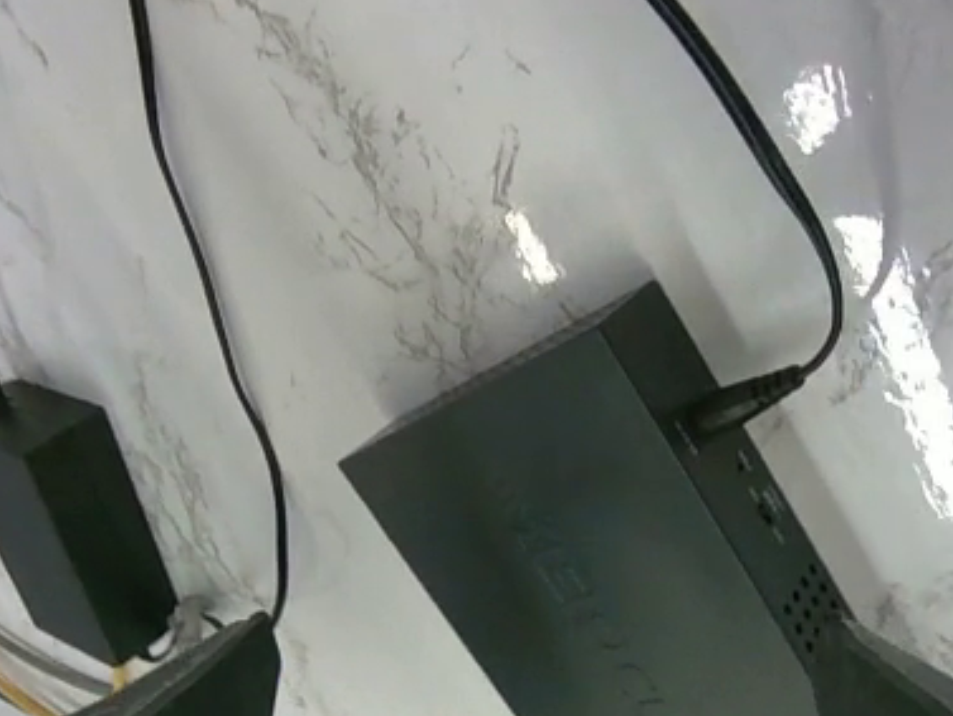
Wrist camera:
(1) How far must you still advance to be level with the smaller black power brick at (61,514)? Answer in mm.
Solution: about 150 millimeters
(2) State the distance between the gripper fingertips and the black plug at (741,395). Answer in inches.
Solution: about 2.8 inches
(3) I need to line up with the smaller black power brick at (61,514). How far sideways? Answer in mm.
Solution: 177 millimeters to the left
